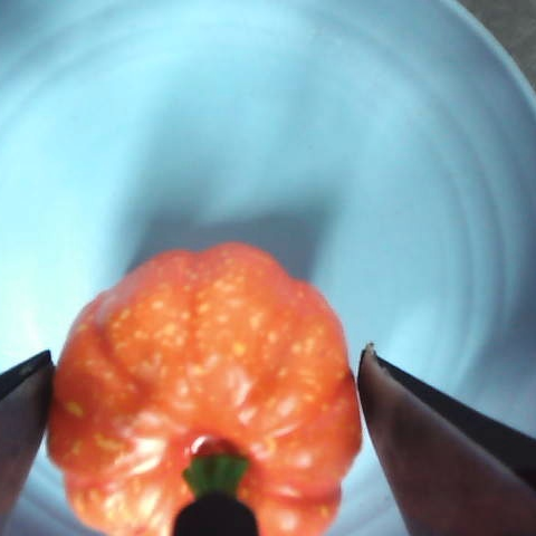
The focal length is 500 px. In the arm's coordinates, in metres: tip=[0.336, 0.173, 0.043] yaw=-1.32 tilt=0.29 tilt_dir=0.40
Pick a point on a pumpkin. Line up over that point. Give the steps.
Pumpkin: at (204, 379)
Spot straight below the gripper: (207, 363)
Offset right in the image ≈ 0.000 m
Offset up in the image ≈ 0.004 m
Image right, in the arm's axes = (cos(yaw), sin(yaw)) = (cos(-1.32), sin(-1.32)) = (0.248, -0.969)
Image up, in the arm's axes = (-sin(yaw), cos(yaw)) = (0.969, 0.248)
Move = offset right × image right + offset up × image up = 0.000 × (0.248, -0.969) + 0.004 × (0.969, 0.248) = (0.004, 0.001) m
Goal = tip + move = (0.336, 0.173) + (0.004, 0.001) = (0.340, 0.174) m
Distance to move = √(0.004² + 0.001²) = 0.004 m
Already lined up (within 0.02 m)? 0.004 < 0.02, so yes
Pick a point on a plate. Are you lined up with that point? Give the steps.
Plate: at (9, 168)
Spot straight below the gripper: (207, 363)
Offset right in the image ≈ -0.062 m
Offset up in the image ≈ 0.053 m
Image right, in the arm's axes = (cos(yaw), sin(yaw)) = (cos(-1.32), sin(-1.32)) = (0.248, -0.969)
Image up, in the arm's axes = (-sin(yaw), cos(yaw)) = (0.969, 0.248)
Move = offset right × image right + offset up × image up = -0.062 × (0.248, -0.969) + 0.053 × (0.969, 0.248) = (0.036, 0.073) m
Goal = tip + move = (0.336, 0.173) + (0.036, 0.073) = (0.372, 0.246) m
Distance to move = √(0.036² + 0.073²) = 0.081 m
Lined up (within 0.02 m)? 0.081 ≥ 0.02, so no
